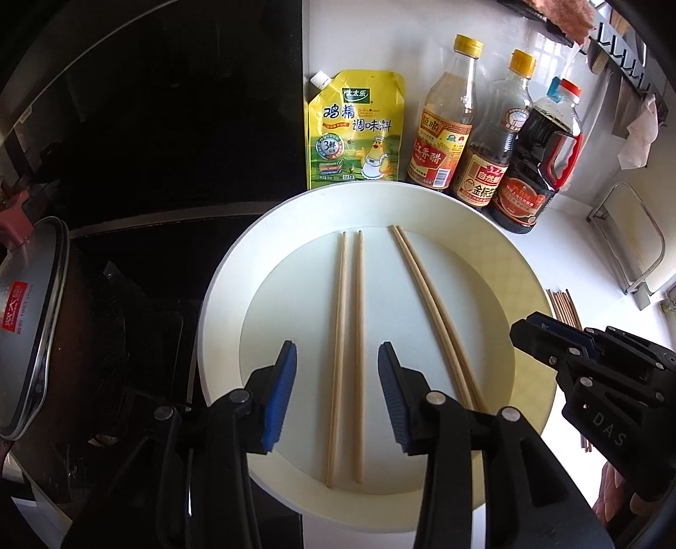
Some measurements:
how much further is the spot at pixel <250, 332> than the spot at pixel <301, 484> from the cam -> 3.1 inches
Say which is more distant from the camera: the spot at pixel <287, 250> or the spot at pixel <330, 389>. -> the spot at pixel <287, 250>
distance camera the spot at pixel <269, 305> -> 8.9 inches
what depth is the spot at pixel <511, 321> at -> 8.8 inches
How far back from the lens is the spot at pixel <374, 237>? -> 10.7 inches
